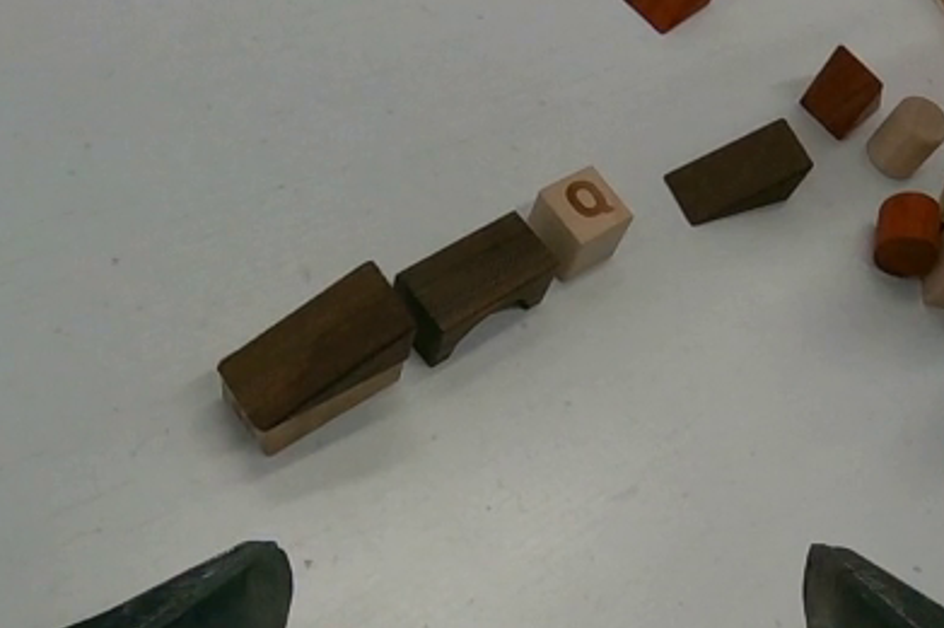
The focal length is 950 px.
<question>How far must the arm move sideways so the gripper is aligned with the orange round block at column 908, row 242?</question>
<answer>Roughly 16.0 cm to the right for the orange round block at column 908, row 242.</answer>
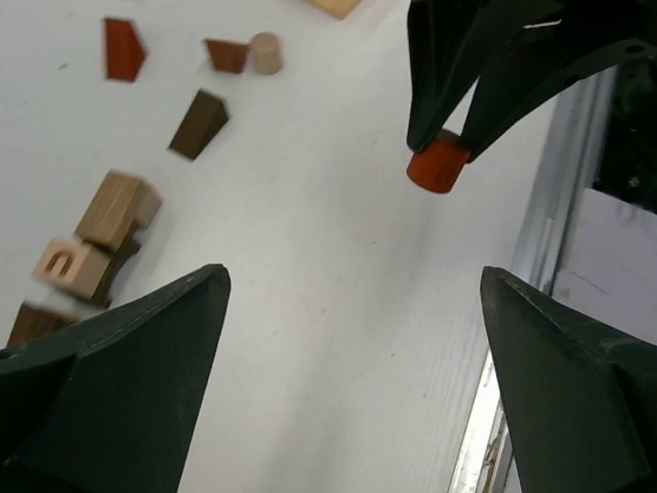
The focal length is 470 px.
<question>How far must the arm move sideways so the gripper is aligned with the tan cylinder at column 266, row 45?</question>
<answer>Roughly 9.9 cm to the left for the tan cylinder at column 266, row 45.</answer>
